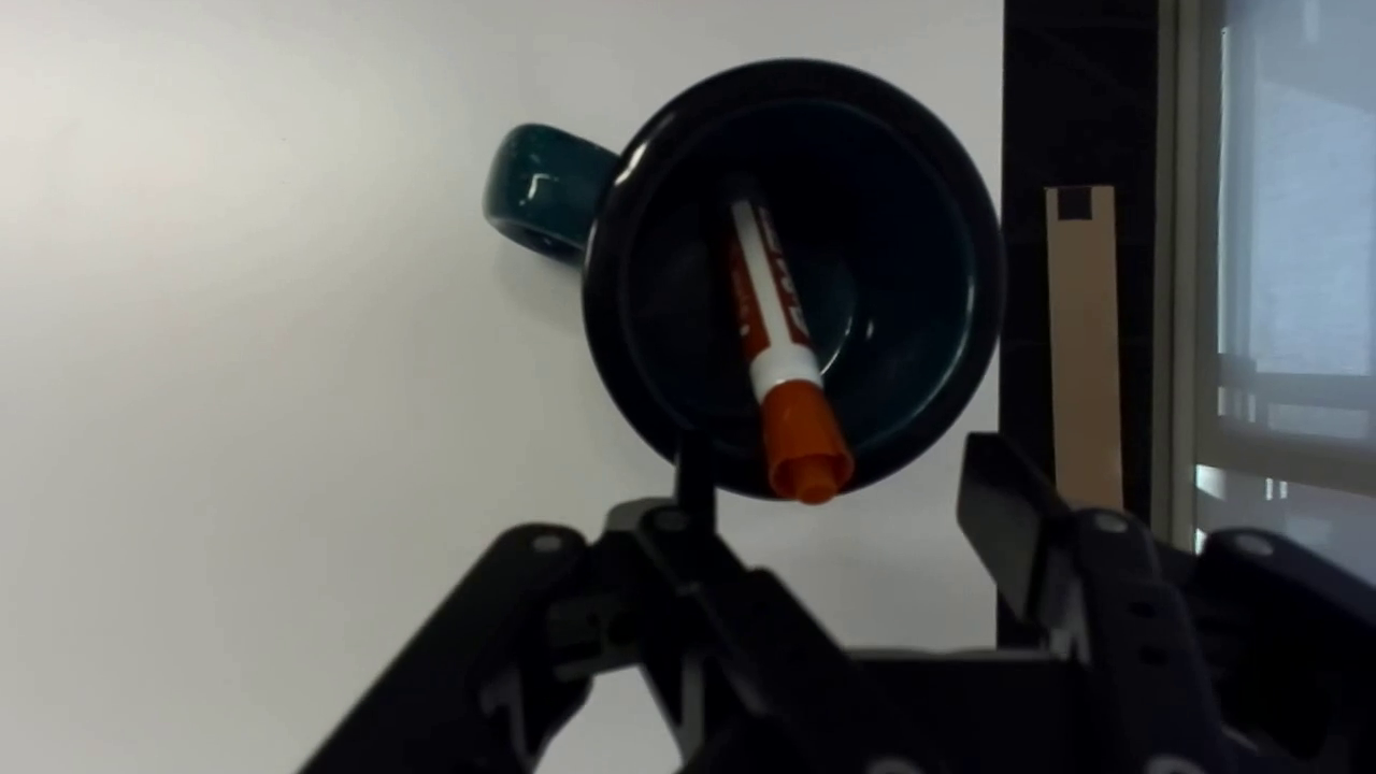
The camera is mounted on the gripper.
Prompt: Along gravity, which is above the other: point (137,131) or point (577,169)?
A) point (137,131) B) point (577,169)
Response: B

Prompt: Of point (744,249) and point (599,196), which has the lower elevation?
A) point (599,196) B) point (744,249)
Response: B

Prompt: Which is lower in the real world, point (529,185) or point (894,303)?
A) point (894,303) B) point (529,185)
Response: A

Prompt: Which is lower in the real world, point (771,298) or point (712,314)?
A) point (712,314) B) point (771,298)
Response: A

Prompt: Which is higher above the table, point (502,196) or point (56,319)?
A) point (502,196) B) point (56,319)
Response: A

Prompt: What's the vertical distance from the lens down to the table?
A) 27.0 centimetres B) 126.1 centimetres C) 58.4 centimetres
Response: A

